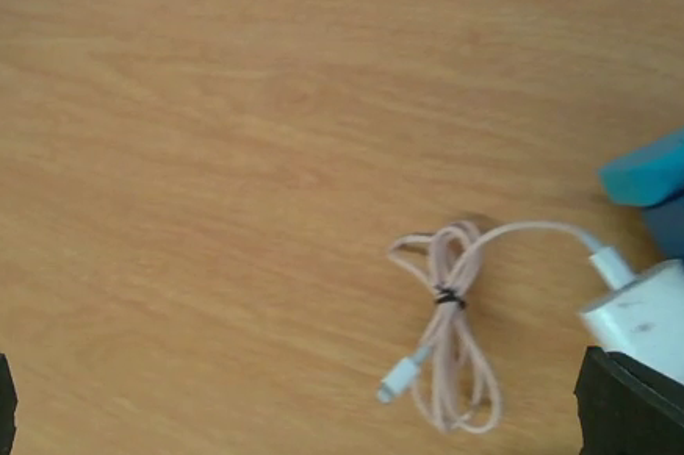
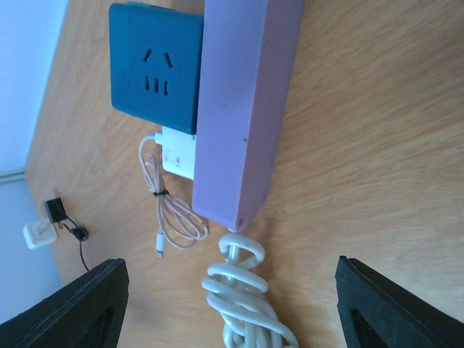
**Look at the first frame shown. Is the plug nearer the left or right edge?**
Right

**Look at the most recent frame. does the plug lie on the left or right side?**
Left

